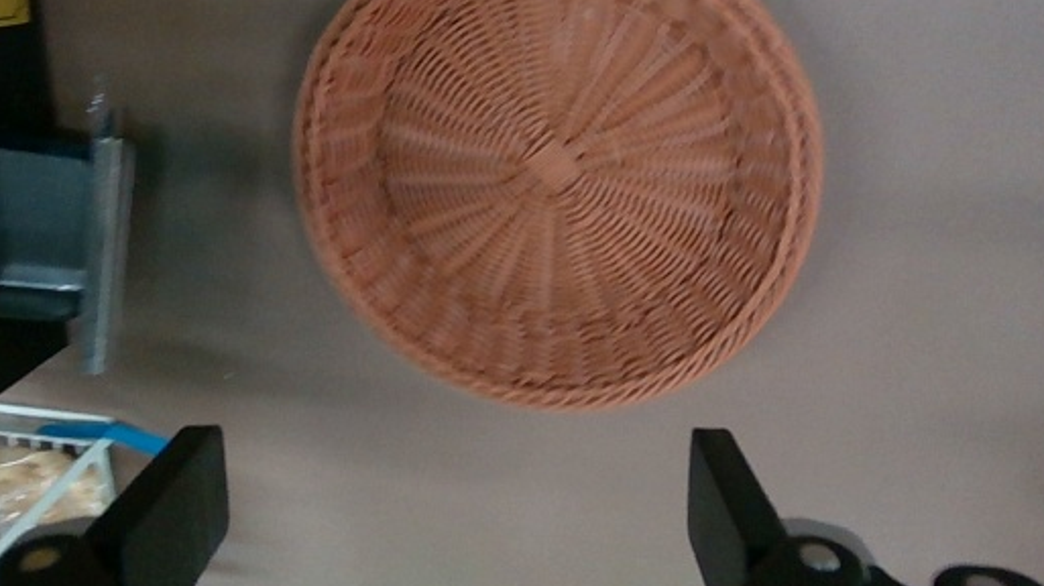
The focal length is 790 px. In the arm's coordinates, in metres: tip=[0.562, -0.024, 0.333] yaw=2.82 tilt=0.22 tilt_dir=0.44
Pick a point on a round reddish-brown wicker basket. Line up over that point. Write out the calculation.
Round reddish-brown wicker basket: at (558, 157)
Spot straight below the gripper: (583, 110)
Error right in the image ≈ -0.015 m
Error up in the image ≈ -0.029 m
Image right, in the arm's axes = (cos(yaw), sin(yaw)) = (cos(2.82), sin(2.82)) = (-0.949, 0.316)
Image up, in the arm's axes = (-sin(yaw), cos(yaw)) = (-0.316, -0.949)
Move = error right × image right + error up × image up = -0.015 × (-0.949, 0.316) + (-0.029) × (-0.316, -0.949) = (0.023, 0.023) m
Goal = tip + move = (0.562, -0.024) + (0.023, 0.023) = (0.585, -0.001) m
Length of the move = √(0.023² + 0.023²) = 0.033 m
Lined up already (within 0.02 m)? 0.033 ≥ 0.02, so no
